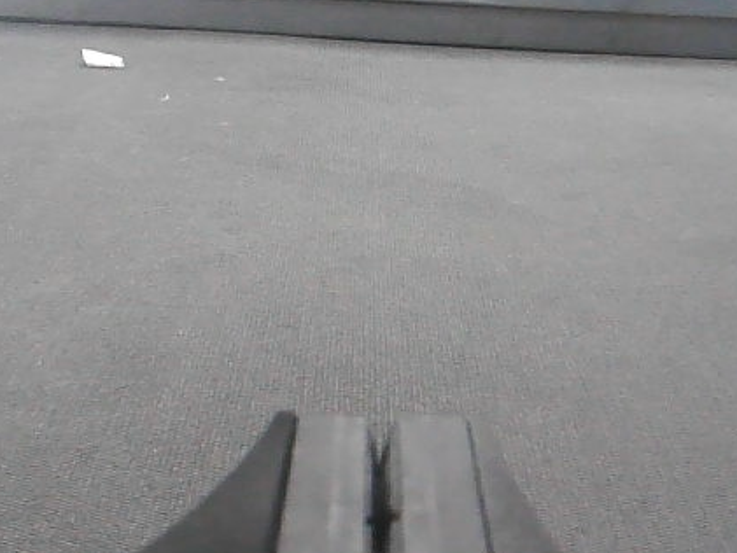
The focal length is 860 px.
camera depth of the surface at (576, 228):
0.51 metres.
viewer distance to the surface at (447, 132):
0.65 metres.
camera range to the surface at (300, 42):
0.88 metres.
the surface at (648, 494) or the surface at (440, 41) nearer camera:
The surface at (648, 494).
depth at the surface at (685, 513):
0.30 metres.
